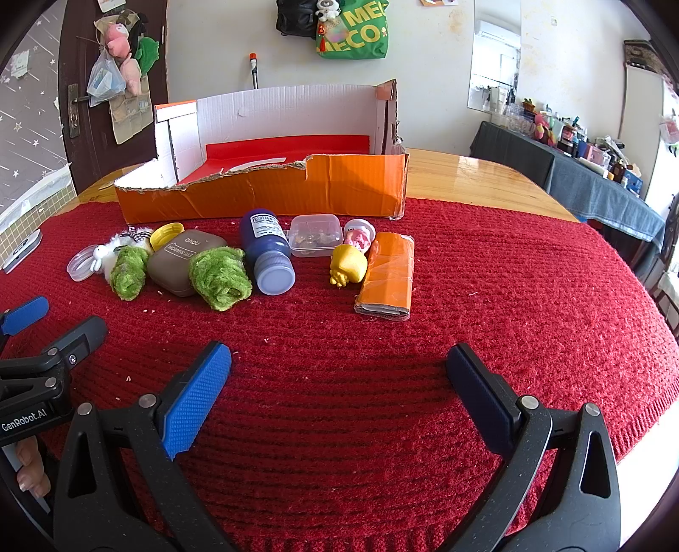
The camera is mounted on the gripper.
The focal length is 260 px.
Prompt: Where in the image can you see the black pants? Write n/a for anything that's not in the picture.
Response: n/a

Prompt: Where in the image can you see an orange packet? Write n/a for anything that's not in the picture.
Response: (386, 276)

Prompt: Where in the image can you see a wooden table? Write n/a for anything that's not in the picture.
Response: (467, 170)

